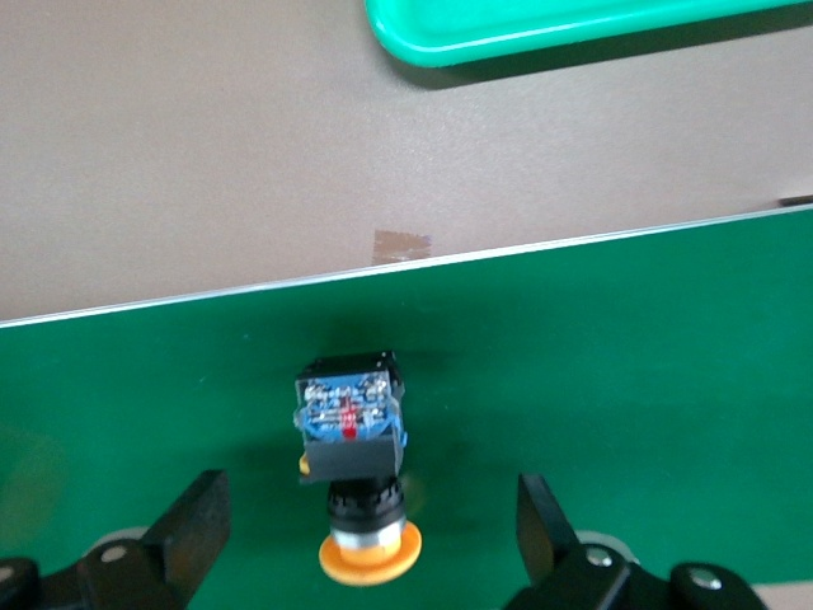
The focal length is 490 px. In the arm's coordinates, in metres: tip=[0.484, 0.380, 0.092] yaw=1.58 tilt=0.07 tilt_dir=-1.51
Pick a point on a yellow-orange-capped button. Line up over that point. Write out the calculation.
Yellow-orange-capped button: pixel (352, 426)
Going straight down, the gripper lands at: (377, 485)
Error right in the picture ≈ -0.007 m
Error up in the picture ≈ 0.024 m
Picture right, in the arm's axes = (cos(yaw), sin(yaw)) = (cos(1.58), sin(1.58)) = (-0.009, 1.000)
Picture up, in the arm's axes = (-sin(yaw), cos(yaw)) = (-1.000, -0.009)
Move = error right × picture right + error up × picture up = -0.007 × (-0.009, 1.000) + 0.024 × (-1.000, -0.009) = (-0.024, -0.007) m
Target = tip + move = (0.484, 0.380) + (-0.024, -0.007) = (0.460, 0.373) m
Length of the move = √((-0.024)² + (-0.007)²) = 0.025 m
Lined up before moving (within 0.02 m)? 0.025 ≥ 0.02, so no
